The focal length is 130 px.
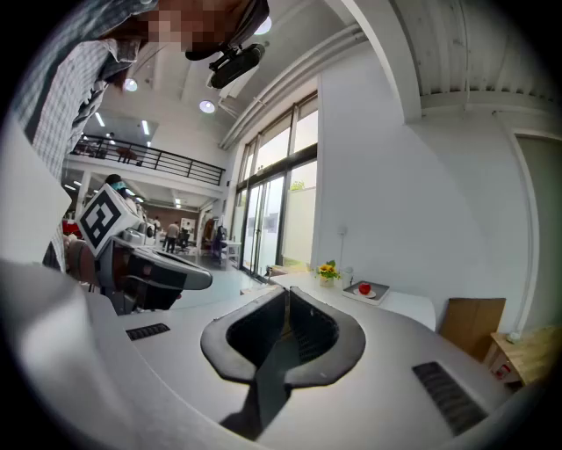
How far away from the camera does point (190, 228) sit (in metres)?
5.202

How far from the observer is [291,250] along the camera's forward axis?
2.338 m

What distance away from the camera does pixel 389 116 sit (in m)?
1.020

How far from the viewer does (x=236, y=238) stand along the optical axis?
3.968m

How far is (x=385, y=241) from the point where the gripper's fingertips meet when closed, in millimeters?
1292

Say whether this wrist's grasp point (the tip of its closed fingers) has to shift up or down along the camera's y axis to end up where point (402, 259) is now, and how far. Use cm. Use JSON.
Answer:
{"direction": "down", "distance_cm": 26.8}

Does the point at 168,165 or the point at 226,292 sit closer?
the point at 226,292

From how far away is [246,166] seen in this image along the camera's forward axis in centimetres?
440.7

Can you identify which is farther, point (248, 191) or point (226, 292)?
point (248, 191)

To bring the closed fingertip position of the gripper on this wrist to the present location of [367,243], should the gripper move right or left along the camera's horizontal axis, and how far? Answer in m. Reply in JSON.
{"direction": "right", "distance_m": 0.780}

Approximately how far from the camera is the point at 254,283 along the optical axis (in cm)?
283.2

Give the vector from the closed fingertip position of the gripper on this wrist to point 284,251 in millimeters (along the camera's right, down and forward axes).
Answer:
(-29, 506, 2338)

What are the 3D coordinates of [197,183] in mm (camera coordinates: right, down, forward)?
(-3507, -1516, 4489)

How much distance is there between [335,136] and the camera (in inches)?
61.17

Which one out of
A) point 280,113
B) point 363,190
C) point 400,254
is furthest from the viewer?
point 280,113

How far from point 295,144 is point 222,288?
340.3 centimetres

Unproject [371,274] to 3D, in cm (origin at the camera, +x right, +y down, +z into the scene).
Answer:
(79.3, 49.2, 106.6)

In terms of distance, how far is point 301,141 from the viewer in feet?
8.346

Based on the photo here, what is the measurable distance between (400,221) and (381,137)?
0.918 m

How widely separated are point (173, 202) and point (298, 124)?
5915 mm

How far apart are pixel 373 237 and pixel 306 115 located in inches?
118.78

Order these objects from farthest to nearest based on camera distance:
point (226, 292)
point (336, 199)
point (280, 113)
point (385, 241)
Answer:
point (280, 113), point (226, 292), point (336, 199), point (385, 241)

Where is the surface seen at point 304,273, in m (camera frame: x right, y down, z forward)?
(0.184, 0.549, 1.343)

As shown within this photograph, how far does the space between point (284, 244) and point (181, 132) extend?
581.8 cm

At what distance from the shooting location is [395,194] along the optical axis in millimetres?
1001

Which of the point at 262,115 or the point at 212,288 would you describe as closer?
the point at 212,288

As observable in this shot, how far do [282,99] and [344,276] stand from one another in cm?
411.9
